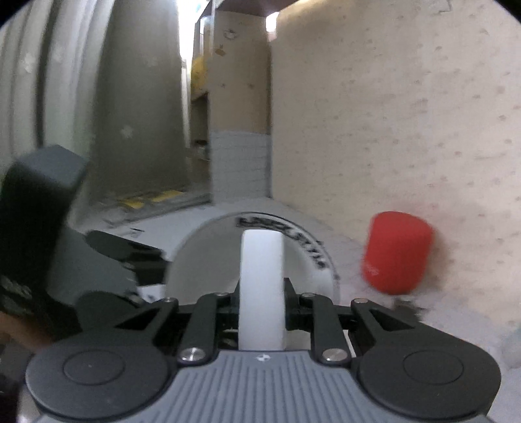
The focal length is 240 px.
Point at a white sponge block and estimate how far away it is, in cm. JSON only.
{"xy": [266, 315], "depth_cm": 7.9}
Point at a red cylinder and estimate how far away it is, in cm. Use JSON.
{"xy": [400, 238], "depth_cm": 21.0}
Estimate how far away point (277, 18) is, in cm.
39.5
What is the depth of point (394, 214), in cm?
24.8
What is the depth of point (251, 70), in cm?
45.7
